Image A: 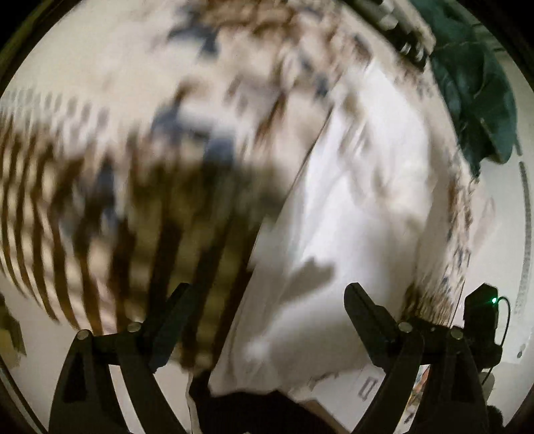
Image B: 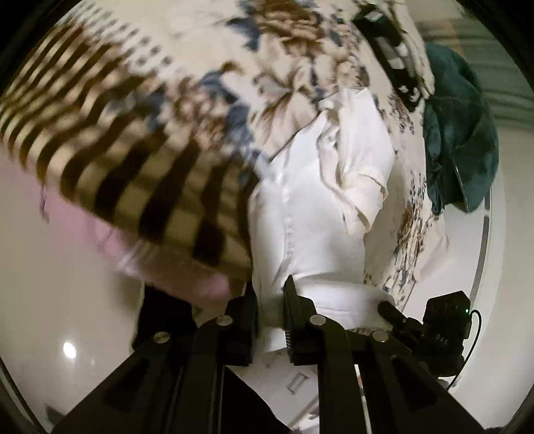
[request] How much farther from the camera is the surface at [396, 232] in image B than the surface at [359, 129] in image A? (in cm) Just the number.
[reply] 26.2
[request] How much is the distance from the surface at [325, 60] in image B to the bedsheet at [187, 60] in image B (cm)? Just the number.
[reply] 20.6
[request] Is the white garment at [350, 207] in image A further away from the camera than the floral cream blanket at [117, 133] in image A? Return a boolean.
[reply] true
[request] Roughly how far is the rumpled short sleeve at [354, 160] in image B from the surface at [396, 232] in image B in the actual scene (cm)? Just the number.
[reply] 28.3
